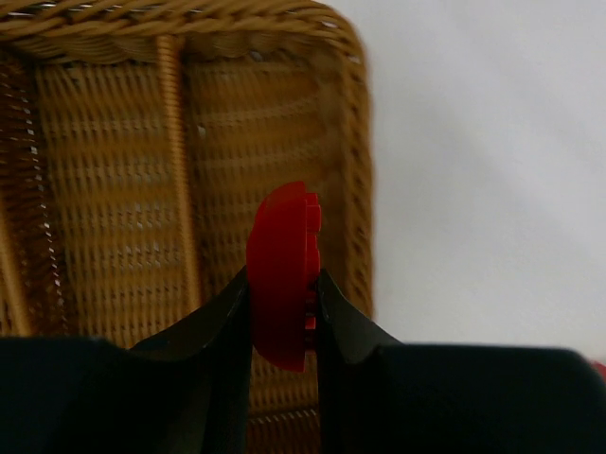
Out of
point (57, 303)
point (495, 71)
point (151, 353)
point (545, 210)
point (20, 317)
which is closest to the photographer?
point (151, 353)

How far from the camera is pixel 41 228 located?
21.2 cm

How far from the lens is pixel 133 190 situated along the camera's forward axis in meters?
0.23

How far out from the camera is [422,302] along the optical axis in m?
0.29

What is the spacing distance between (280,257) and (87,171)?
173 millimetres

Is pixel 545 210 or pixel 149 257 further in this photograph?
pixel 545 210

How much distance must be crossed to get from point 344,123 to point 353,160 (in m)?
0.02

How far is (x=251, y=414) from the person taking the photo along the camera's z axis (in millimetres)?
277

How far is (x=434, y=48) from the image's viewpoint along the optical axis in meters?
0.26

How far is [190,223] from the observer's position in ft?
0.64

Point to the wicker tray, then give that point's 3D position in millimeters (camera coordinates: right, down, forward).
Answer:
(355, 171), at (29, -32, 203)

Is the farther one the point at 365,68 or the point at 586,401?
the point at 365,68

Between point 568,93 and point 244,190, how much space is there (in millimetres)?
256

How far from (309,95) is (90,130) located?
0.14m

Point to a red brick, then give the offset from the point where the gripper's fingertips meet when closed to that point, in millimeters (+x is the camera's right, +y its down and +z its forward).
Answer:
[284,227], offset (0, -18, -32)

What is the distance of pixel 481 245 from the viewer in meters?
0.29

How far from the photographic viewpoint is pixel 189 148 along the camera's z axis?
0.771 feet

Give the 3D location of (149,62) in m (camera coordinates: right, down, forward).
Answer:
(-0.091, -0.100, 0.220)

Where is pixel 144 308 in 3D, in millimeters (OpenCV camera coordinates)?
(-106, 54, 249)
